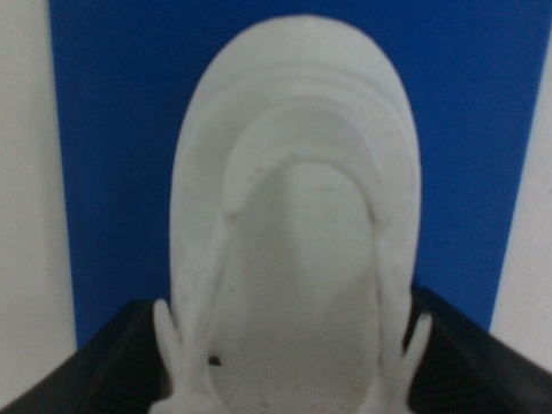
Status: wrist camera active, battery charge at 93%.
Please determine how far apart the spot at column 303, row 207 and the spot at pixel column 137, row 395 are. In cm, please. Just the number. 5.3
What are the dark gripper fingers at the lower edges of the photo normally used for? Grasping and holding objects
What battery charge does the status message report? The reported battery charge is 93%.
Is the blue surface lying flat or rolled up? Lying flat
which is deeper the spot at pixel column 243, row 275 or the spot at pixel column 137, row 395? spot at pixel column 243, row 275
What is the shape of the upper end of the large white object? Rounded, like an arch
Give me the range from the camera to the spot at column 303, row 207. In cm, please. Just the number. 12.1
